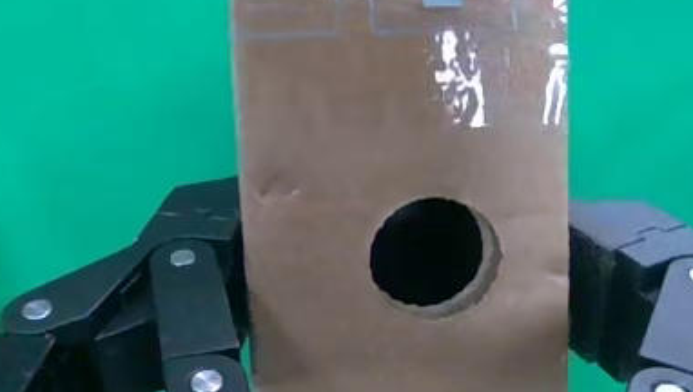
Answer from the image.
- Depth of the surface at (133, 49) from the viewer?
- Estimated at 19.4 inches.
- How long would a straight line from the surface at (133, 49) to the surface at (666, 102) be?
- 13.5 inches or so.
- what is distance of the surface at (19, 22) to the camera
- 19.2 inches from the camera.
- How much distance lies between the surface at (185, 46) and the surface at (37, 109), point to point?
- Approximately 4.0 inches.
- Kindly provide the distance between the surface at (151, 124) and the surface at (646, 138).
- Looks like 12.4 inches.
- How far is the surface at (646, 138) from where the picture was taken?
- 20.0 inches, roughly.
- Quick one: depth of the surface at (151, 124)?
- I'd say 19.4 inches.
